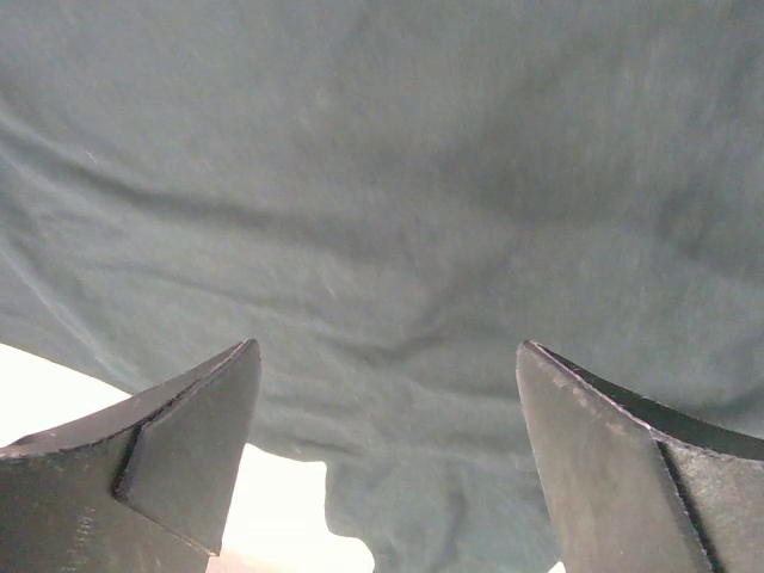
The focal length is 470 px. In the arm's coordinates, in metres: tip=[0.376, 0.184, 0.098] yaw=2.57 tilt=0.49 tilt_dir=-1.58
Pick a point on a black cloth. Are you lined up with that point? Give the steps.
Black cloth: pixel (388, 190)
Where the gripper would land: (438, 252)
Gap right in the image ≈ -0.024 m
Gap up in the image ≈ 0.028 m
Image right, in the arm's axes = (cos(yaw), sin(yaw)) = (cos(2.57), sin(2.57)) = (-0.841, 0.541)
Image up, in the arm's axes = (-sin(yaw), cos(yaw)) = (-0.541, -0.841)
Move = gap right · image right + gap up · image up = -0.024 · (-0.841, 0.541) + 0.028 · (-0.541, -0.841) = (0.005, -0.037) m
New position = tip + move = (0.376, 0.184) + (0.005, -0.037) = (0.381, 0.147) m
Distance to move = √(0.005² + (-0.037)²) = 0.037 m
Lined up (within 0.02 m)? 0.037 ≥ 0.02, so no
